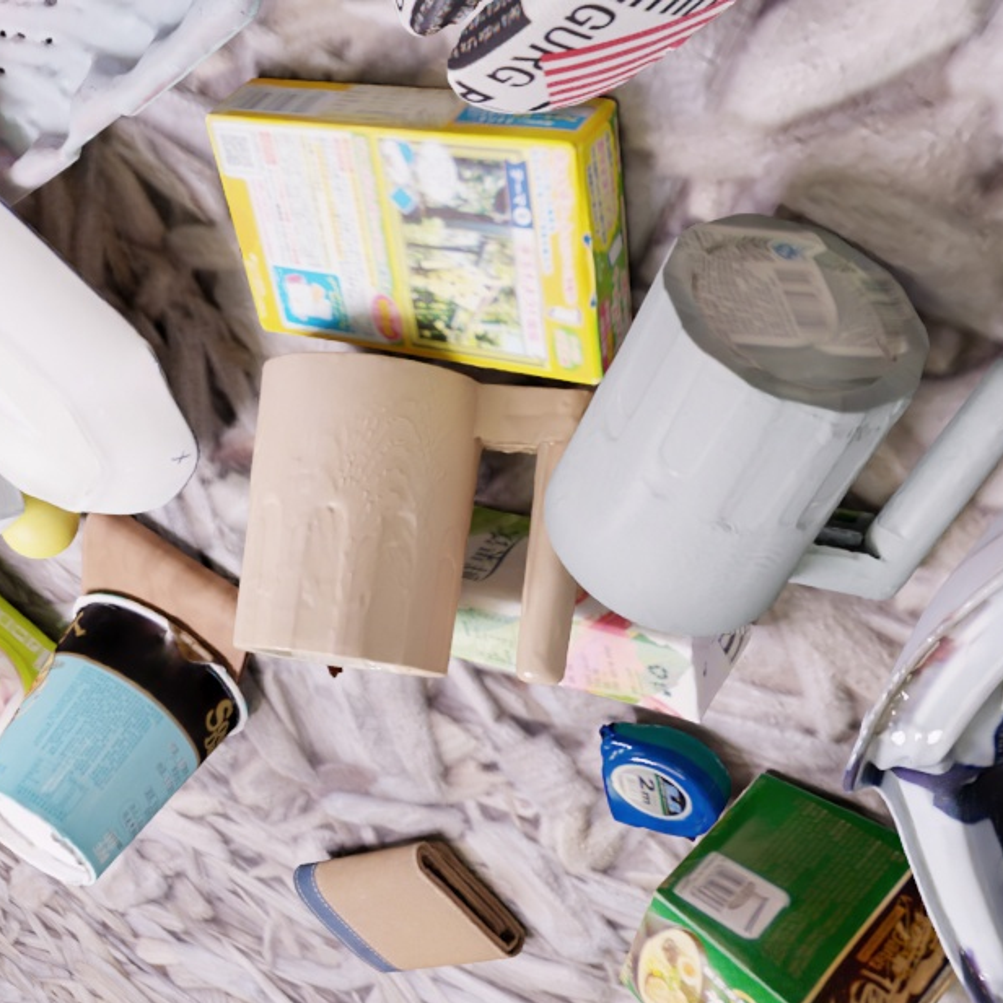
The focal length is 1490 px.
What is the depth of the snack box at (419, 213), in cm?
49.9
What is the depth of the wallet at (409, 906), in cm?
82.8
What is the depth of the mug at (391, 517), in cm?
53.3
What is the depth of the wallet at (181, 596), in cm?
77.4
